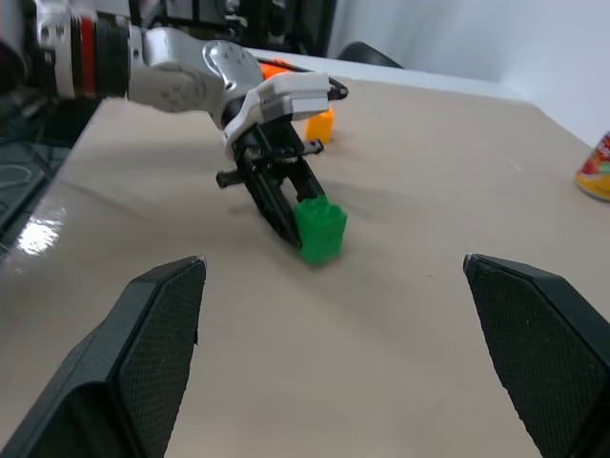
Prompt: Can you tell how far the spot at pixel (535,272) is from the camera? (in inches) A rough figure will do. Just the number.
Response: 3

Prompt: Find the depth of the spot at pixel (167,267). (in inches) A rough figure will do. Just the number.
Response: 3

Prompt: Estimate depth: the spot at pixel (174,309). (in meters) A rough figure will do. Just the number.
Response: 0.08

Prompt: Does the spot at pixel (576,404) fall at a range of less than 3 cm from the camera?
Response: no

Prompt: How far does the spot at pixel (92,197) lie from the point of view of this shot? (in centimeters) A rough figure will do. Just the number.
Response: 33

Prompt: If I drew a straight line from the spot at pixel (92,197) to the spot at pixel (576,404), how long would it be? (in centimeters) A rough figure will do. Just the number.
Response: 36

